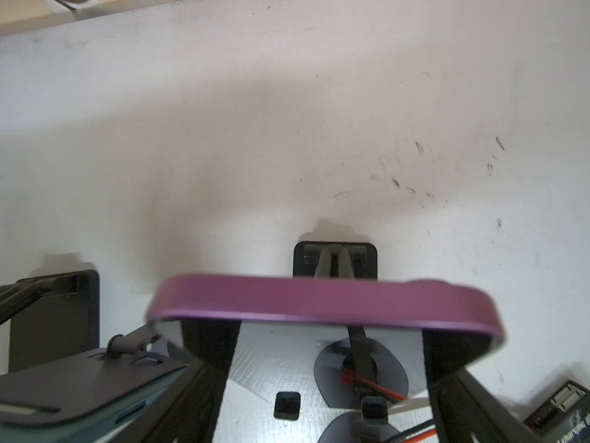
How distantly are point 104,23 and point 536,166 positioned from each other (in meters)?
0.438

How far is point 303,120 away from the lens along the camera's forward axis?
230 mm

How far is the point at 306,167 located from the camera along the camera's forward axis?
224mm

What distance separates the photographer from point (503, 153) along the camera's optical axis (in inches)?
7.71

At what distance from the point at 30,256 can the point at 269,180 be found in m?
0.226

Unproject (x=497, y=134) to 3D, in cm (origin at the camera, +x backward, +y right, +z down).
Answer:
(-19.8, 18.1, -7.3)

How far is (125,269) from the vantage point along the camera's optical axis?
9.55 inches

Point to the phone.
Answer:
(322, 303)

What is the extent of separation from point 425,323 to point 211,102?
261 millimetres

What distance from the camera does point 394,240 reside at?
20.5cm

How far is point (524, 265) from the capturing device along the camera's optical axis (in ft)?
0.605

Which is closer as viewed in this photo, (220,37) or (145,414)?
(145,414)

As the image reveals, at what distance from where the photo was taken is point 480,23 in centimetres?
21.1

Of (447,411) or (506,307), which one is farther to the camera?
(506,307)

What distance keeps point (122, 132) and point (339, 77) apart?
21.3 cm

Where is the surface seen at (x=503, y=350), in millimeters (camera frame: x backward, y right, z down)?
(-181, 166, 97)

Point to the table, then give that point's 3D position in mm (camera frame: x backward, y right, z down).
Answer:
(307,114), at (-229, 13, -94)

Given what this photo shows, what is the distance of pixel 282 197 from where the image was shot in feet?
0.739

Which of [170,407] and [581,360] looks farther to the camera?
[581,360]
